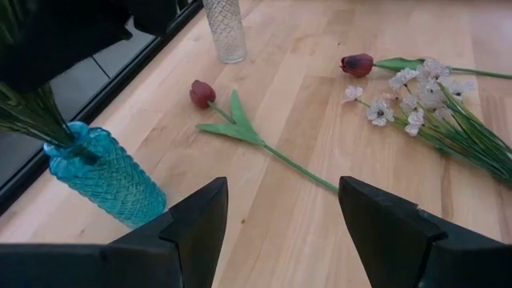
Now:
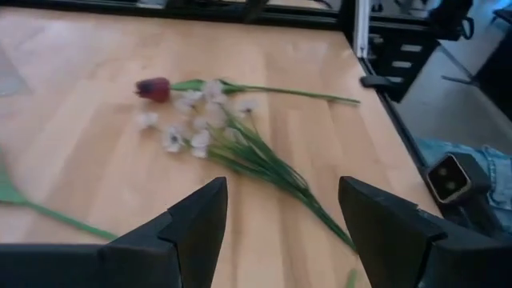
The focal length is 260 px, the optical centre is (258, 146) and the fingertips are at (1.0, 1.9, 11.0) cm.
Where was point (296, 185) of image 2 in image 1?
out of view
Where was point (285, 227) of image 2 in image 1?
[506, 223]
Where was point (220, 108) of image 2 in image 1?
[439, 88]
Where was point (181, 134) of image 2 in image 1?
[391, 109]
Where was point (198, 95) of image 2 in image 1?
[413, 74]
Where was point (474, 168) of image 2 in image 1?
out of view
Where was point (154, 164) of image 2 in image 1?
[358, 133]
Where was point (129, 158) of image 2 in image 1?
[336, 124]
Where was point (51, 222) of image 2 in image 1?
[283, 164]
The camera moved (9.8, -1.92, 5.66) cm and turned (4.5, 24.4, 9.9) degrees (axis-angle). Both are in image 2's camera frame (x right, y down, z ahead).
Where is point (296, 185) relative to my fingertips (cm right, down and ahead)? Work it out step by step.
Match in image 1: out of view, so can't triangulate
Depth by eye ≈ 28.1 cm
Right of the camera = (x - centre x) · depth / focal length = (296 - 258) · 28.1 / 260 = 4.1 cm
Down from the camera = (y - centre y) · depth / focal length = (185 - 146) · 28.1 / 260 = 4.2 cm
From the fingertips = (right, down, depth) - fingertips = (4.1, 4.2, 28.1) - (1.0, 1.9, 11.0) = (3.1, 2.3, 17.1) cm
Between the fingers? no
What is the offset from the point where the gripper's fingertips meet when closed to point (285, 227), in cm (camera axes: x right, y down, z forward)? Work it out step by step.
Match in image 1: (506, 223)
Lens distortion: small
Corrected for the turn = (506, 223) rotated by (-4.5, -24.4, -9.9) degrees = (359, 198)
Shift in x = 359 - 285 = 74 px
Pixels from centre = 359 - 258 = 101 px
Depth = (focal length · move right - pixels from centre · move ahead) / shift = (260 · 9.8 - 101 · 5.66) / 74 = (2548 - 571.66) / 74 = 1976.34 / 74 = 26.7 cm
Right of the camera = (x - centre x) · depth / focal length = (285 - 258) · 26.7 / 260 = 2.8 cm
Down from the camera = (y - centre y) · depth / focal length = (227 - 146) · 26.7 / 260 = 8.3 cm
From the fingertips = (right, down, depth) - fingertips = (2.8, 8.3, 26.7) - (1.0, 1.9, 11.0) = (1.8, 6.4, 15.7) cm
Between the fingers? no
